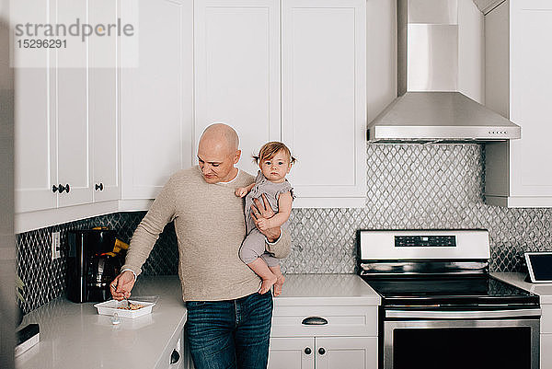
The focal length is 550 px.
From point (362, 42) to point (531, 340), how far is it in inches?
65.0

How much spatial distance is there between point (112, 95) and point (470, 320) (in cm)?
189

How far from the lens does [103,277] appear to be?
228 cm

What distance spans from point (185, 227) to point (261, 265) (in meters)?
0.35

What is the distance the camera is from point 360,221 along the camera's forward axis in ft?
10.3

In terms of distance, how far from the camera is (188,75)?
2691 millimetres

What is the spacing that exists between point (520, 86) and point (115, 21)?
2021mm

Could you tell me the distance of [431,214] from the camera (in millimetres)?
3164

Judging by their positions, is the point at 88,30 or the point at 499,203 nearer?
the point at 88,30

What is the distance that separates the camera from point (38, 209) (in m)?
1.42

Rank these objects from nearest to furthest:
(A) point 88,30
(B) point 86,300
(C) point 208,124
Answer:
1. (A) point 88,30
2. (B) point 86,300
3. (C) point 208,124

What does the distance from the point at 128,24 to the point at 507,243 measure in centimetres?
237

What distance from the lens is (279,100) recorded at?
2.76 metres

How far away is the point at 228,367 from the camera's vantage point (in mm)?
2207

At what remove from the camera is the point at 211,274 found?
220 centimetres

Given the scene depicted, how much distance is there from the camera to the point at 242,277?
87.8 inches

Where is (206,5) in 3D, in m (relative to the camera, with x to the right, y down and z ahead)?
(-0.34, -0.89, 2.73)

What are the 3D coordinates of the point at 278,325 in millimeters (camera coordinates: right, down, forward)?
(11, 655, 2562)

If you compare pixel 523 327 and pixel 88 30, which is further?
pixel 523 327

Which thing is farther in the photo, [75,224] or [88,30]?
[75,224]

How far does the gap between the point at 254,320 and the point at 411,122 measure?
1.27 meters

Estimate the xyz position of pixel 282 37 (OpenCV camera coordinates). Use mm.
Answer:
(35, -739, 2764)

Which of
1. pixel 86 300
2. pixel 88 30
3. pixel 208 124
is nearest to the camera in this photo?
pixel 88 30
